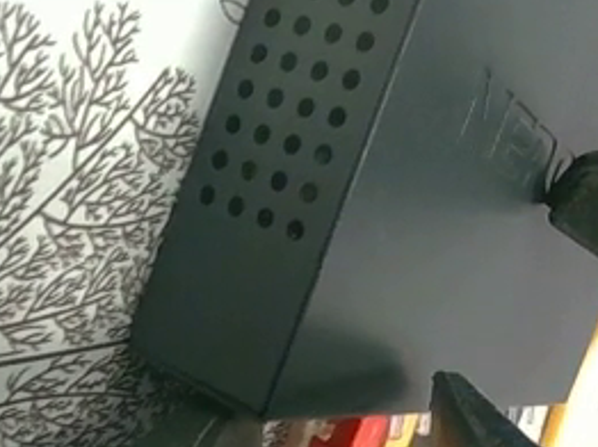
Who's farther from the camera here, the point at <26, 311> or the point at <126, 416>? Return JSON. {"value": "point at <126, 416>"}
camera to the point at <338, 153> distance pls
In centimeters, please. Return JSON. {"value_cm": 11.3}
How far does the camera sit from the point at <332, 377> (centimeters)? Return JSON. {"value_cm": 12.4}
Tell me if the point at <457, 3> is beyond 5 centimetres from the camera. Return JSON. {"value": true}
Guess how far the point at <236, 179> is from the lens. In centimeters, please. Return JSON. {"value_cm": 11.9}
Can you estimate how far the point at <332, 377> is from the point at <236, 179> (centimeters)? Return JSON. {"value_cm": 3.0}
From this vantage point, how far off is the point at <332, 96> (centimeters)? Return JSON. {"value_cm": 11.5}
